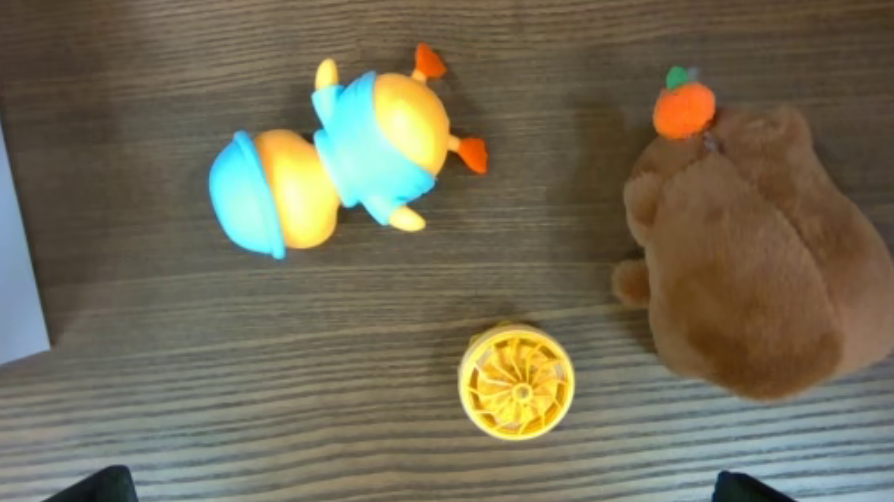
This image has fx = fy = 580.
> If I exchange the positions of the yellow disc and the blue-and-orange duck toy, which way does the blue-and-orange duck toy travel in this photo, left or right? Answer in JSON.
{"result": "right"}
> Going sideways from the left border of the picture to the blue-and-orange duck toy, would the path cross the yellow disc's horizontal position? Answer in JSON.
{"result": "no"}
